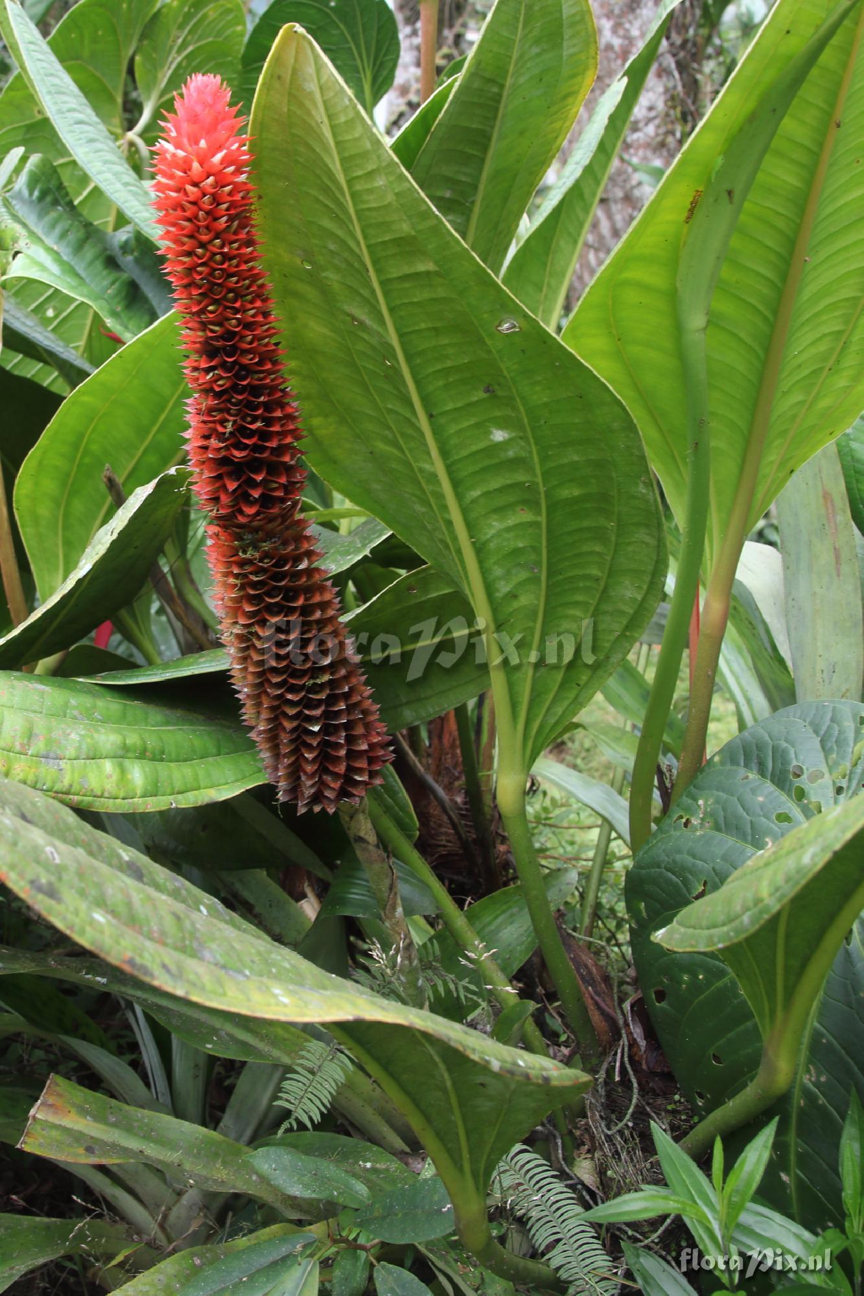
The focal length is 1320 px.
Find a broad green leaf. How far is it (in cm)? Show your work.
Location: (454, 404)
Edges: (268, 62), (605, 674)
Size in the image = √((605 - 268)² + (674 - 62)²) = 699 px
Physical size ≈ 39.4 cm
Depth = focal length · physical size / size in the image = 1320 · 39.4 / 699 = 74.4 cm
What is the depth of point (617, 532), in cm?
77.2
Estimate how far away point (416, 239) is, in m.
0.675
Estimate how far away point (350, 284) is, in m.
0.711
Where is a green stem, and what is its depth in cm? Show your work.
Location: (681, 584)
Edges: (634, 853), (704, 324)
Size in the image = √((704 - 634)² + (853 - 324)²) = 534 px
Physical size ≈ 33.7 cm
Depth = focal length · physical size / size in the image = 1320 · 33.7 / 534 = 83.3 cm
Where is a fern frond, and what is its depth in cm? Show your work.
Location: (313, 1083)
Edges: (280, 1133), (334, 1043)
Size in the image = √((334 - 280)² + (1133 - 1043)²) = 105 px
Physical size ≈ 5.8 cm
Depth = focal length · physical size / size in the image = 1320 · 5.8 / 105 = 72.9 cm
